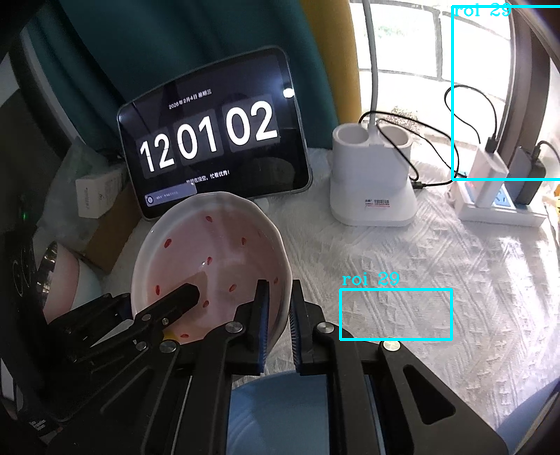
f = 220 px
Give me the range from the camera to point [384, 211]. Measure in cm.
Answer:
21.1
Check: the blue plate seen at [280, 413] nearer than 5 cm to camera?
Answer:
no
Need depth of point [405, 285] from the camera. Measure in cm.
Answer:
16.9
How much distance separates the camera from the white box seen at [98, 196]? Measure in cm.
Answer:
20.2
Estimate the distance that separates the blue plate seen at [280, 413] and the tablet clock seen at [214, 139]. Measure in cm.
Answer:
28.2
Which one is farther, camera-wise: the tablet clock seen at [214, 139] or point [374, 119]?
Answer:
tablet clock seen at [214, 139]
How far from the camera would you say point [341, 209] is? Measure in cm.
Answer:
22.6
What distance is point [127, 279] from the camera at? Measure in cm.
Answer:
24.6
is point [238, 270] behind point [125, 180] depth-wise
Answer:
no
